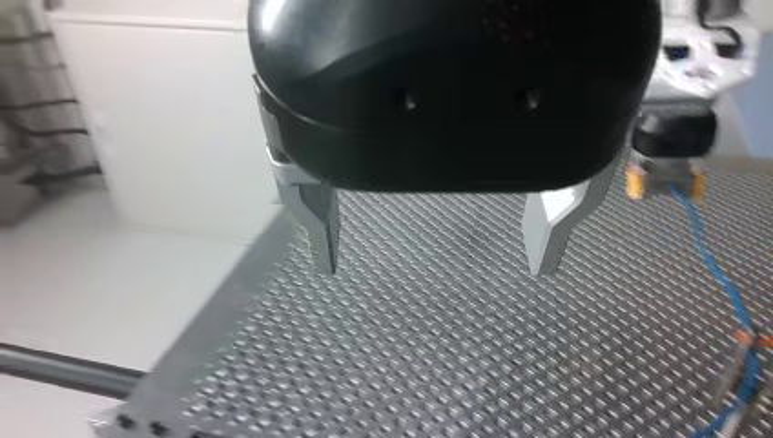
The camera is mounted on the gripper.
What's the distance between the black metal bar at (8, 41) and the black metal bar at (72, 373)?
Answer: ~180.0 centimetres.
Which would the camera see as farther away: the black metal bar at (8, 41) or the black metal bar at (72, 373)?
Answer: The black metal bar at (8, 41).
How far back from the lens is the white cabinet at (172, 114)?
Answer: ~164.3 centimetres.
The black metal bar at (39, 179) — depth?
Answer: ~211.5 centimetres.
